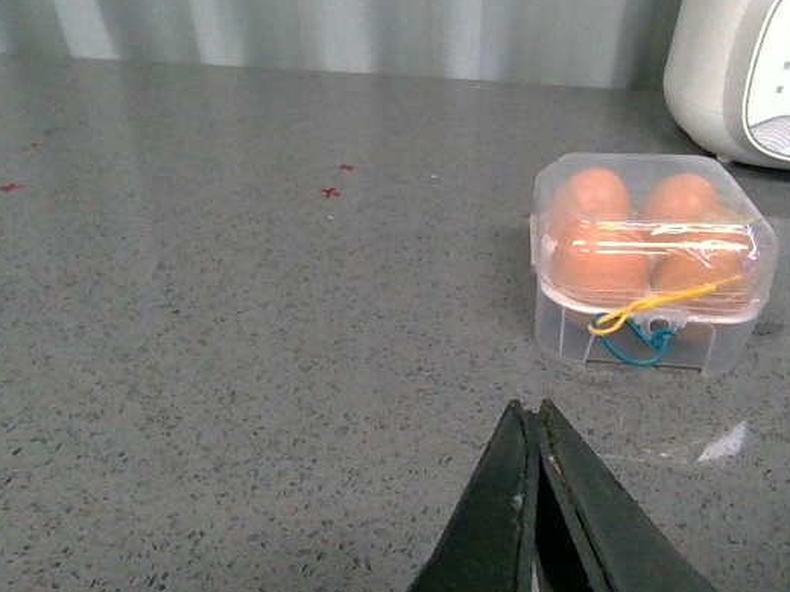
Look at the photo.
Someone directly in front of the camera, looking back at it, wants to face the box near (655, 254). Should they turn left or right? Format: JSON
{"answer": "left"}
Does dragging the egg near (600, 263) rightward take it away from the middle of the image? Format: JSON
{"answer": "yes"}
